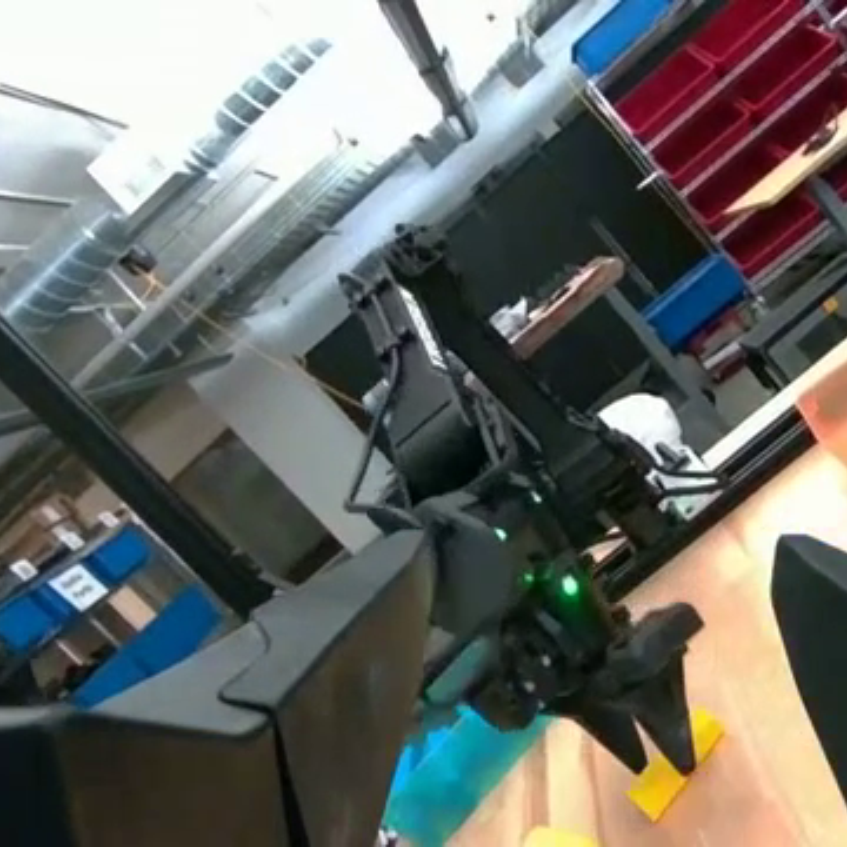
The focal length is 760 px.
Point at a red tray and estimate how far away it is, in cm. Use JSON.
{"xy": [681, 81], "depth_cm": 406.5}
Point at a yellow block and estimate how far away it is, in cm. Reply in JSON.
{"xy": [659, 784], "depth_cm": 49.7}
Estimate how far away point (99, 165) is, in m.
3.548
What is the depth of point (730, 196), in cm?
415.0
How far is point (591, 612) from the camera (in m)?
0.475
